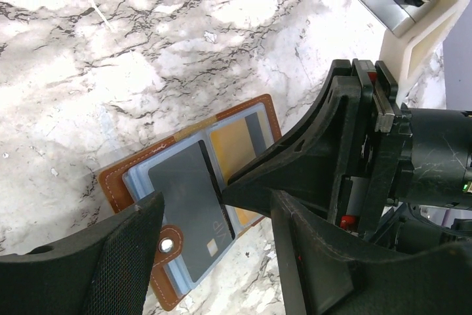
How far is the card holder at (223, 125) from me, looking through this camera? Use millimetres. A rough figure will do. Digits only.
220
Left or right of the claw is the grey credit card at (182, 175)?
left
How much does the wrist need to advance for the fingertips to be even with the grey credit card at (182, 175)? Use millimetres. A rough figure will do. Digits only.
36
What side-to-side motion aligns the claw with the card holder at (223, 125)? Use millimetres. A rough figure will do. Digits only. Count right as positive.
2
